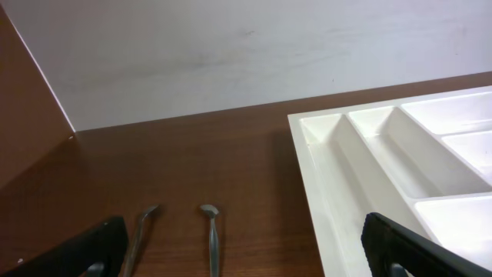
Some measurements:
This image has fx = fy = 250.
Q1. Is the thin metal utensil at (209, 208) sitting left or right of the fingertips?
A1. left

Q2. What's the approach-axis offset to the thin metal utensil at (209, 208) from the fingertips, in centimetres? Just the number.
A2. 18.8

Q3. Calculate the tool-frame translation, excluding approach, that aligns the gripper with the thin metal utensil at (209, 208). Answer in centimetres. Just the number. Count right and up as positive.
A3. [-5.0, -15.8]

